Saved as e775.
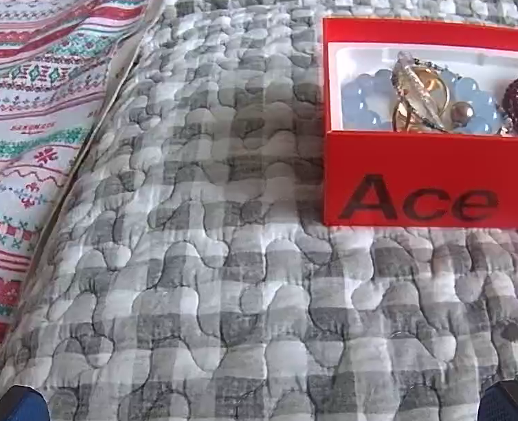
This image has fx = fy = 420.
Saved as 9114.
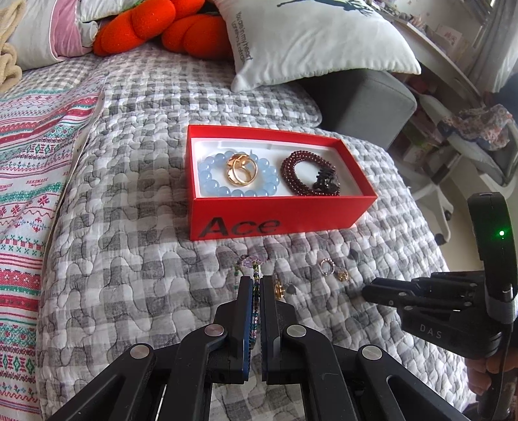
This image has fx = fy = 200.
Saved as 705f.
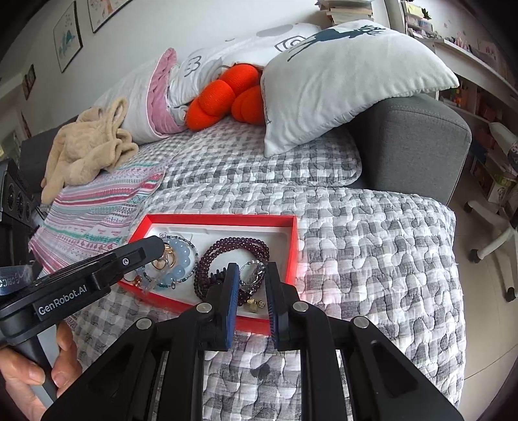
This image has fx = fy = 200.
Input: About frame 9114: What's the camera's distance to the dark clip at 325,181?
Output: 22 cm
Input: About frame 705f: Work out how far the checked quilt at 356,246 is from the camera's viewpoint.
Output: 20 cm
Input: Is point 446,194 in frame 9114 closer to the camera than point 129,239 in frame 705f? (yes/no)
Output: No
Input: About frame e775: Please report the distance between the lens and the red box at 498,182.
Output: 20 cm
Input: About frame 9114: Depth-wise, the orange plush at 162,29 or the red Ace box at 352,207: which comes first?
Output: The red Ace box
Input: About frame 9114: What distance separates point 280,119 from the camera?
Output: 42 cm
